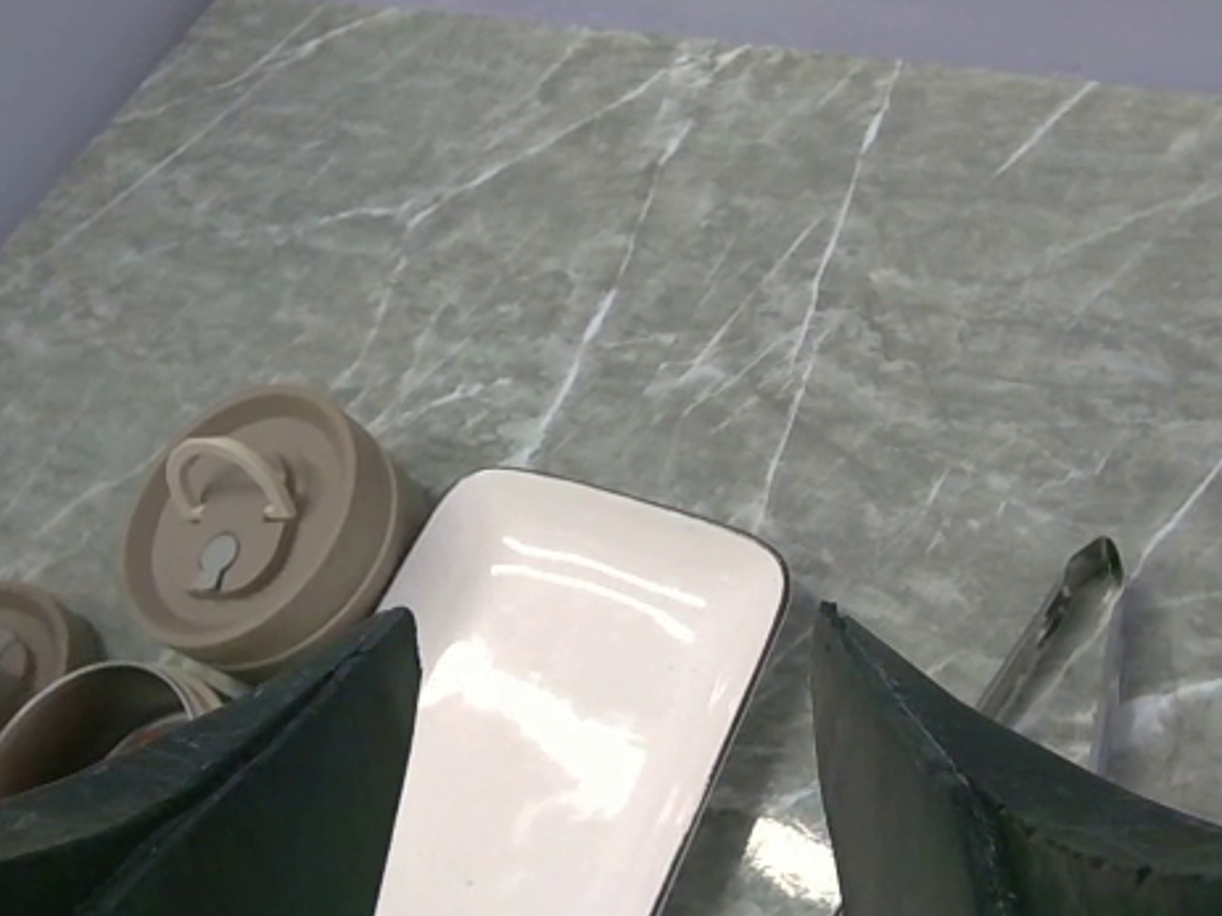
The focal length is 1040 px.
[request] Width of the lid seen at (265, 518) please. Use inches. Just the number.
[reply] 5
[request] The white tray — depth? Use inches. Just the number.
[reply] 15
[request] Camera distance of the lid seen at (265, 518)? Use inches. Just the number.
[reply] 16
